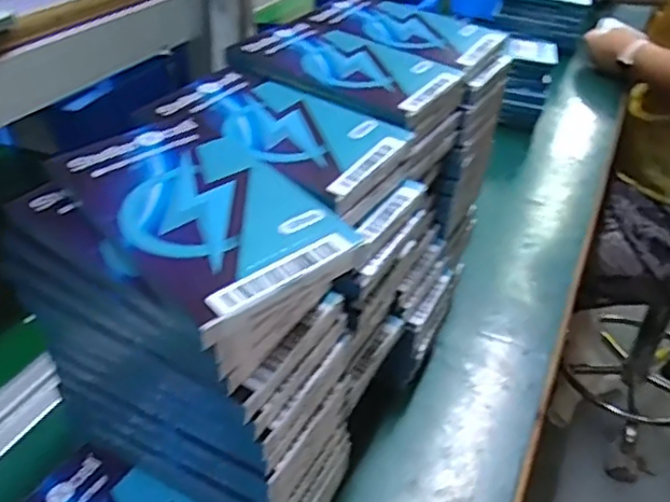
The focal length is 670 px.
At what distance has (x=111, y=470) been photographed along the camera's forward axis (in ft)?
1.154

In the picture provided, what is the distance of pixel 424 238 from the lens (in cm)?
47.5

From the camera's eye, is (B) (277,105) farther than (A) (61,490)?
Yes

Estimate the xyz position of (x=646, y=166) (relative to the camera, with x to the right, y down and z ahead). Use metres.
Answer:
(0.480, -0.130, 1.039)

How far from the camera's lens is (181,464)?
33.1 centimetres

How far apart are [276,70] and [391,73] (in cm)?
7.0

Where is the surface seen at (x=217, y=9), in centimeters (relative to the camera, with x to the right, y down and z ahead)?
(-8.9, -18.3, 50.9)

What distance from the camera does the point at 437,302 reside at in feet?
1.591

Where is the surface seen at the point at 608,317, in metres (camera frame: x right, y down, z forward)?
(0.600, 0.145, 1.481)

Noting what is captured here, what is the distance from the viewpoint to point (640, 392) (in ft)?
4.462

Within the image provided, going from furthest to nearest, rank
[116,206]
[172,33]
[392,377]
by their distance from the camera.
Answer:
[172,33]
[392,377]
[116,206]

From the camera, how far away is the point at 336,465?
15.24 inches

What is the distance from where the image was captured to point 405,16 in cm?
49.2

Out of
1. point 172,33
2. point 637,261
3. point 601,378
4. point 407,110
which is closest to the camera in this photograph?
point 407,110

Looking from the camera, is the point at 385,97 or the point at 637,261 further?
the point at 637,261

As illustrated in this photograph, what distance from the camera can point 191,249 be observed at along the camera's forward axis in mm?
258

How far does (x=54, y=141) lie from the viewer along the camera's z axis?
0.735 m

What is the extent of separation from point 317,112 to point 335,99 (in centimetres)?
1.7

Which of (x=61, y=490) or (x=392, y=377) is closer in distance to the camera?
(x=61, y=490)

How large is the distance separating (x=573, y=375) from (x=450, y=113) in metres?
1.108

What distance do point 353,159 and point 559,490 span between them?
1.183 metres

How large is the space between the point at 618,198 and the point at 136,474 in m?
0.927

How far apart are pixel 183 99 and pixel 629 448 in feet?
3.998
